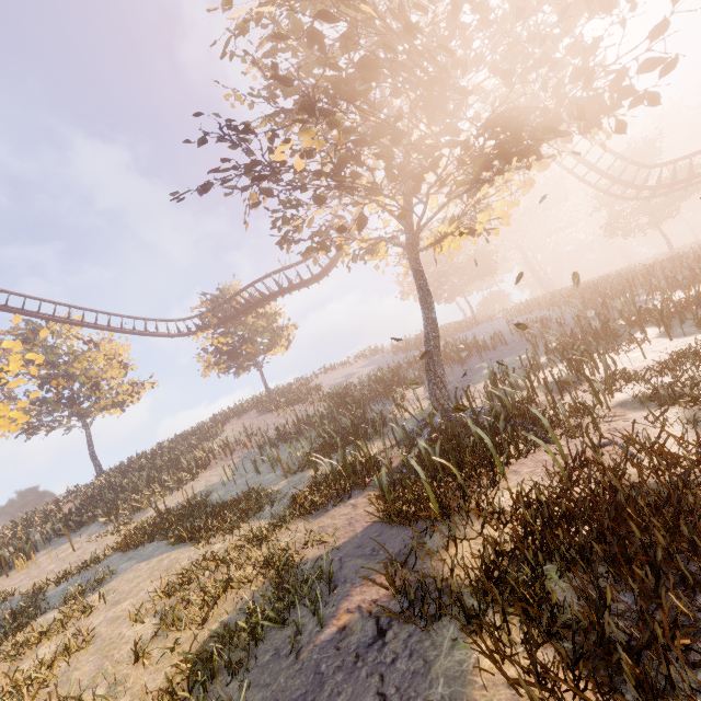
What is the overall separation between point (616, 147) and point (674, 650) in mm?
68647

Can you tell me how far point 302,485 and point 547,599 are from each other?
8.57m

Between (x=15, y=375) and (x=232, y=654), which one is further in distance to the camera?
(x=15, y=375)

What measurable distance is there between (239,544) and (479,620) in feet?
21.0

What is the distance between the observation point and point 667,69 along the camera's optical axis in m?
6.93

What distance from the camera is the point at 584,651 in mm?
2633

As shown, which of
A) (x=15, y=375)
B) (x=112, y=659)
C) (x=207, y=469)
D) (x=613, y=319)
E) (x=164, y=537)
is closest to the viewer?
(x=112, y=659)

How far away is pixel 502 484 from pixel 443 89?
278 inches

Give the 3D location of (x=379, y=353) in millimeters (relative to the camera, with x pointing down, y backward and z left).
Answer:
(353, -45156, -3740)

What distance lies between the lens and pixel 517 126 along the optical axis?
24.0 ft

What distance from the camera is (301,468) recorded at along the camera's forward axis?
1273 centimetres

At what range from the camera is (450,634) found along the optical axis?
330 cm

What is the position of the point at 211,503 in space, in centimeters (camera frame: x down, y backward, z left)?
(546, -1253, 495)

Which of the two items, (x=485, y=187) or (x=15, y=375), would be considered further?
(x=15, y=375)

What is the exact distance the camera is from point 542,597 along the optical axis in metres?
3.28

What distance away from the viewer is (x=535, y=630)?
10.5 ft

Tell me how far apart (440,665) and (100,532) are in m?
17.3

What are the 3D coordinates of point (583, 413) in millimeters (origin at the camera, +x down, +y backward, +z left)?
(1329, -7395, -4910)

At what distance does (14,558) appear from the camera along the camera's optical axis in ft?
47.7

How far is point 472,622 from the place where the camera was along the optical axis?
326 cm

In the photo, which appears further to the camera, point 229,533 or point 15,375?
point 15,375

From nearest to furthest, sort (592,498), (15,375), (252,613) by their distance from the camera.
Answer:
(592,498), (252,613), (15,375)

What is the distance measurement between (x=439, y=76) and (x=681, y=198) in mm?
38530
